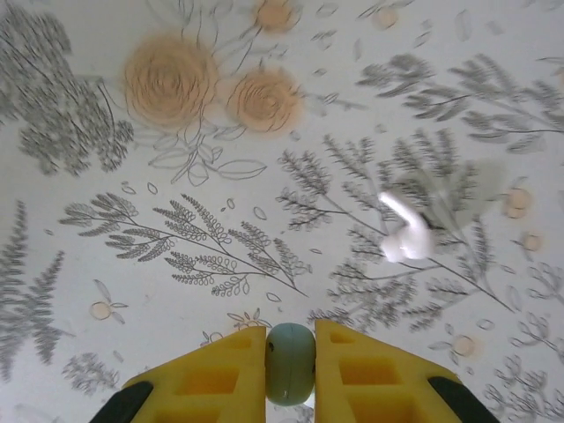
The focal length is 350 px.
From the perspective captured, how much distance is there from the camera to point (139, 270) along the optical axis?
149 millimetres

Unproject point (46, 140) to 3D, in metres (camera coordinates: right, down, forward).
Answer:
(-0.104, -0.031, 0.148)

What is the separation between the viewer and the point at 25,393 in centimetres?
14.9

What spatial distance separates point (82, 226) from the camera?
0.489ft

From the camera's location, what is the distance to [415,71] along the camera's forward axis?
15.0 cm

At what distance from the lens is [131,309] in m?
0.149

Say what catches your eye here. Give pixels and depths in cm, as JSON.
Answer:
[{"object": "white earbud", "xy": [404, 236], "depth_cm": 14.0}]

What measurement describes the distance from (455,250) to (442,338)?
0.129 feet

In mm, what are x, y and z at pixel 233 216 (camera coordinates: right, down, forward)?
(-22, 2, 150)

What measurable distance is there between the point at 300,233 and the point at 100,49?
0.118m

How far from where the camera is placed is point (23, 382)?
0.149 meters

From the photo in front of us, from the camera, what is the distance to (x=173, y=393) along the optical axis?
60 millimetres

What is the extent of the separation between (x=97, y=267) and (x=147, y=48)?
0.322ft

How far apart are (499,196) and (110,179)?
171 millimetres

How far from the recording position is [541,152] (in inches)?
5.95
